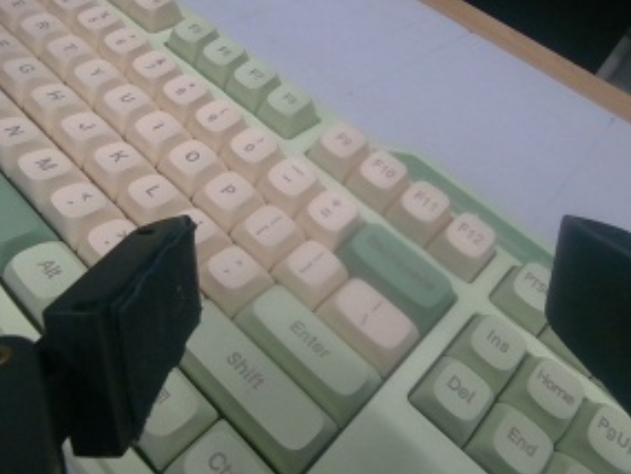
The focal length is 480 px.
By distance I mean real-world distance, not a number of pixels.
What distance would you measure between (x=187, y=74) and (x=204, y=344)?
4.67 inches

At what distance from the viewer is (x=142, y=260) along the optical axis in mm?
76

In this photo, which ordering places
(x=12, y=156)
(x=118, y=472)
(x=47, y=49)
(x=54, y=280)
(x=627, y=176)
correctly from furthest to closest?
(x=627, y=176) > (x=47, y=49) > (x=12, y=156) > (x=54, y=280) > (x=118, y=472)

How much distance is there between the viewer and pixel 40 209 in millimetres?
144

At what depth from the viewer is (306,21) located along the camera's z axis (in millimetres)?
307

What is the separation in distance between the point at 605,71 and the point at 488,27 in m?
1.263

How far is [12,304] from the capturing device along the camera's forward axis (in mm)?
128

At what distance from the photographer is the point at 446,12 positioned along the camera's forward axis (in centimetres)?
38.8

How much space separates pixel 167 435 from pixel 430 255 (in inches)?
3.75

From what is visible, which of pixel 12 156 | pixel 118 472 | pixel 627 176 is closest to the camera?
pixel 118 472

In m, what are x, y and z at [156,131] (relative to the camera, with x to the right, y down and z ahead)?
(-0.055, -0.036, 0.166)

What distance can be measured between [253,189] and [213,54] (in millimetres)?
72

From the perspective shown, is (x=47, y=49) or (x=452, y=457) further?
(x=47, y=49)

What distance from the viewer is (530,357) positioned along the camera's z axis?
139 millimetres

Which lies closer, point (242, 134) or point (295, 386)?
point (295, 386)

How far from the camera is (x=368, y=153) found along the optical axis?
0.177m

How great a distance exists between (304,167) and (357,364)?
7.1 cm

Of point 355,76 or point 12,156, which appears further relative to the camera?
point 355,76

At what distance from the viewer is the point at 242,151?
0.542ft

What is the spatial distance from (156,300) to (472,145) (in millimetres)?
222

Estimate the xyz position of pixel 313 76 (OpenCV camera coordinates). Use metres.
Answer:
(-0.001, -0.090, 0.268)

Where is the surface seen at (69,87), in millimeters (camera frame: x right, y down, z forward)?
(-92, -56, 180)

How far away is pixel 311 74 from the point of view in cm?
27.0
